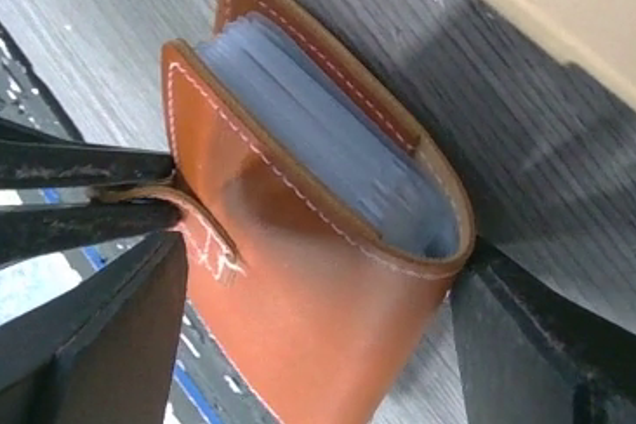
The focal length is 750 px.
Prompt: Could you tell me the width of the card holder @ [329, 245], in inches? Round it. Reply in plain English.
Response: It's about 3 inches across.

